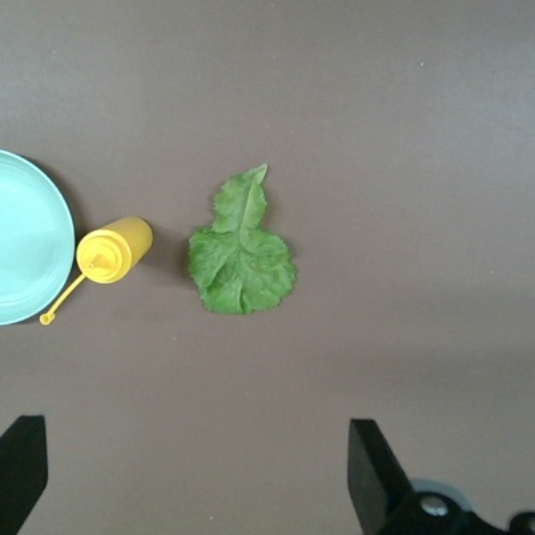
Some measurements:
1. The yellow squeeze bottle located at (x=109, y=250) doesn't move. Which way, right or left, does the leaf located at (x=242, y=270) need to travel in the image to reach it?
left
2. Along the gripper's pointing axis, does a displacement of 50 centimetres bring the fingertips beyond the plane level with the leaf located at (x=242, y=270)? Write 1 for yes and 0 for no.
1
